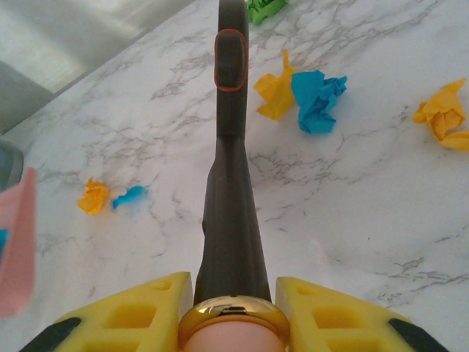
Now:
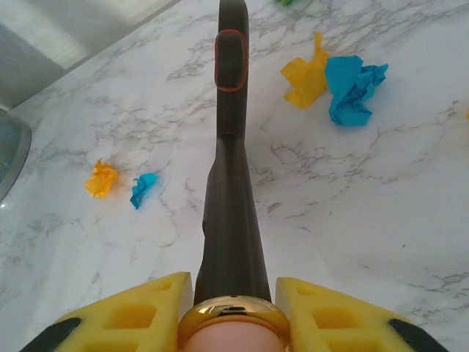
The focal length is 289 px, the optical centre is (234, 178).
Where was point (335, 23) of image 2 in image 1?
[301, 40]
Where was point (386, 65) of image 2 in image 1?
[345, 77]
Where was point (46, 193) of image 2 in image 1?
[40, 214]
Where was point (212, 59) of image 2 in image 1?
[192, 78]
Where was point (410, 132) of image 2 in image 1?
[370, 136]
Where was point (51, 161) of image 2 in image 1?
[44, 183]
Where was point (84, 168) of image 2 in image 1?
[76, 187]
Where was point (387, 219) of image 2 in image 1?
[353, 216]
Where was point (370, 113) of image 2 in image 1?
[334, 121]
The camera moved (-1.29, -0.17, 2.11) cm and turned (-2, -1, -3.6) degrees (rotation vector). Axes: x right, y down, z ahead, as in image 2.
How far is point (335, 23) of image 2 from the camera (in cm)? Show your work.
Match in image 1: (301, 40)
Lens distortion: small
Corrected for the turn = (301, 40) rotated by (2, 1, 3.6) degrees = (317, 32)
Parallax in x = 317 − 335 = -18 px
Pixels from centre = 317 − 234 = 83 px
Depth = (focal length × move right − pixels from centre × move ahead) ÷ parallax = (289 × (-1.29) − 83 × 2.11) ÷ (-18) = (-372.81 − 175.13) ÷ (-18) = -547.94 ÷ (-18) = 30.4 cm
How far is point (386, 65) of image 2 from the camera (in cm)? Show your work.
Match in image 1: (345, 77)
Lens distortion: small
Corrected for the turn = (345, 77) rotated by (2, 1, 3.6) degrees = (359, 72)
Parallax in x = 359 − 386 = -27 px
Pixels from centre = 359 − 234 = 125 px
Depth = (focal length × move right − pixels from centre × move ahead) ÷ parallax = (289 × (-1.29) − 125 × 2.11) ÷ (-27) = (-372.81 − 263.75) ÷ (-27) = -636.56 ÷ (-27) = 23.6 cm
